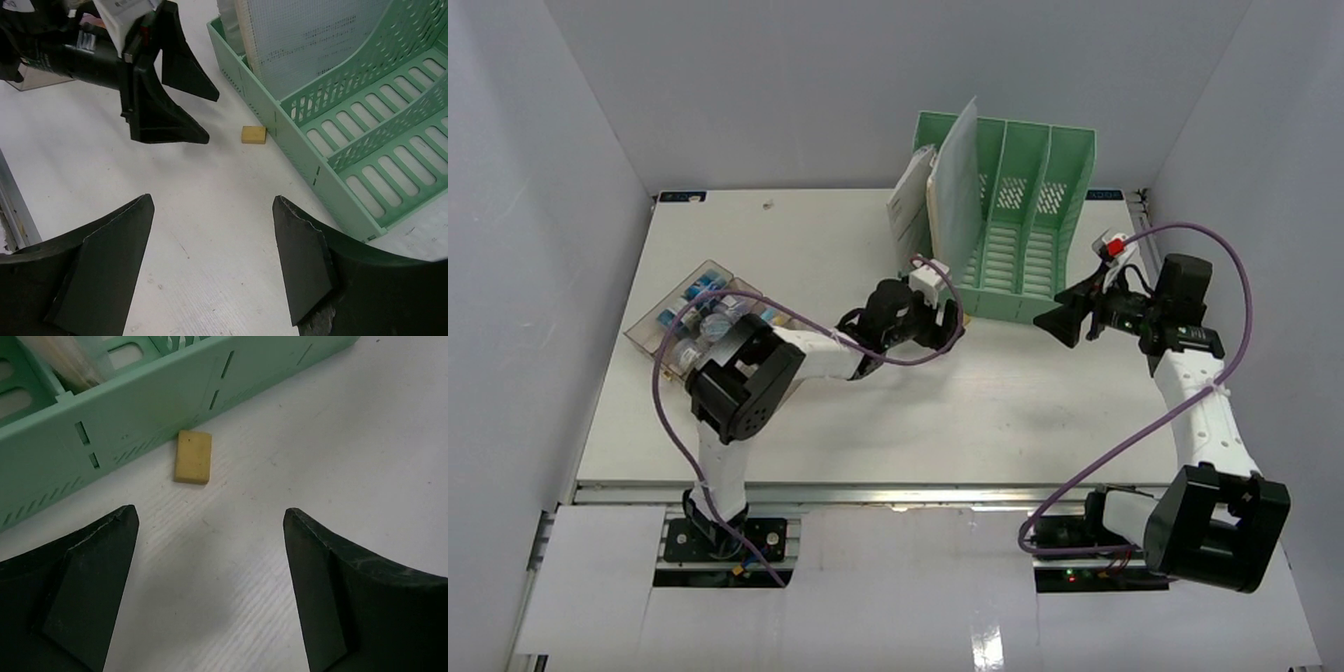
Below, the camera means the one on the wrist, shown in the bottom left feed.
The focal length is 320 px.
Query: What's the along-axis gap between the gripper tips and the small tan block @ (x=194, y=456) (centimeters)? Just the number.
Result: 5.8
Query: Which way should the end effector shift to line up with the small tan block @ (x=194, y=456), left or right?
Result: left
